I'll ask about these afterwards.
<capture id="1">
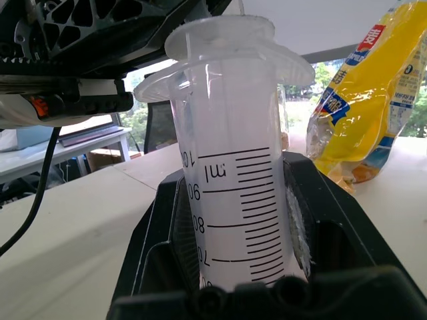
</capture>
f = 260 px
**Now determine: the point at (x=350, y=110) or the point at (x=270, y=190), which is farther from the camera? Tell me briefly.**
the point at (x=350, y=110)

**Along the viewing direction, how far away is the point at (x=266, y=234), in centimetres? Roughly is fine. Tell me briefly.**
That's 8 cm.

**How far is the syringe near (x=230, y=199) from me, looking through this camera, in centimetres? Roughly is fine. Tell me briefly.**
That's 8 cm.

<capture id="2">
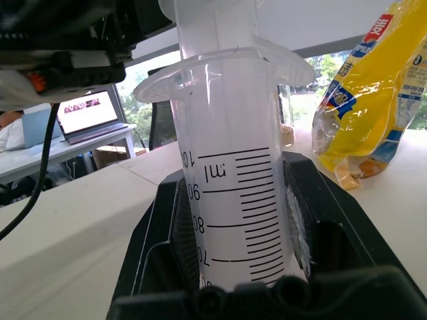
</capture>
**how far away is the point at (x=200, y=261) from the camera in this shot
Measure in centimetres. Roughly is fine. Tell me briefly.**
It's 8 cm away.

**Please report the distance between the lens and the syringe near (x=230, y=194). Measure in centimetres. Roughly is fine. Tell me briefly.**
About 8 cm from the camera.

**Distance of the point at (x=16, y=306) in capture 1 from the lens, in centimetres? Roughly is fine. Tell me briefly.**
About 23 cm from the camera.

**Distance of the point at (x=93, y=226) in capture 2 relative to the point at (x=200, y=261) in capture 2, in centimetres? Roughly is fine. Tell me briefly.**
They're about 31 cm apart.

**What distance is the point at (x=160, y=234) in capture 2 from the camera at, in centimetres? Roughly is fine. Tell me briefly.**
6 cm from the camera.

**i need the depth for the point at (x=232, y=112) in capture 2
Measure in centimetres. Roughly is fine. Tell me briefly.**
8 cm or so.

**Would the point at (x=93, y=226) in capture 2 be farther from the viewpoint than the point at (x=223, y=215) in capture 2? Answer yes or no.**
Yes

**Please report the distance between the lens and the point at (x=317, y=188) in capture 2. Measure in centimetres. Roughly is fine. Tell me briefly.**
7 cm from the camera.

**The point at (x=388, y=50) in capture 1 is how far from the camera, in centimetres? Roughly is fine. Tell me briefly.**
Roughly 29 cm from the viewpoint.

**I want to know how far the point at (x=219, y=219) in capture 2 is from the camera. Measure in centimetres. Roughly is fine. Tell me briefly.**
It's roughly 8 cm from the lens.

